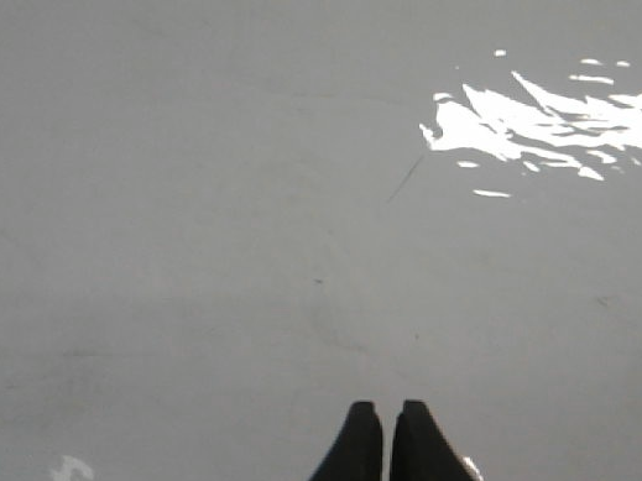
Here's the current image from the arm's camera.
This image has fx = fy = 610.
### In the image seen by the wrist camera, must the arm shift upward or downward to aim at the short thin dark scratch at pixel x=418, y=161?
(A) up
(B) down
A

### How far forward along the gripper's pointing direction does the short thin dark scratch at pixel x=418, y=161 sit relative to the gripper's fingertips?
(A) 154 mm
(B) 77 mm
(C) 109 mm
B

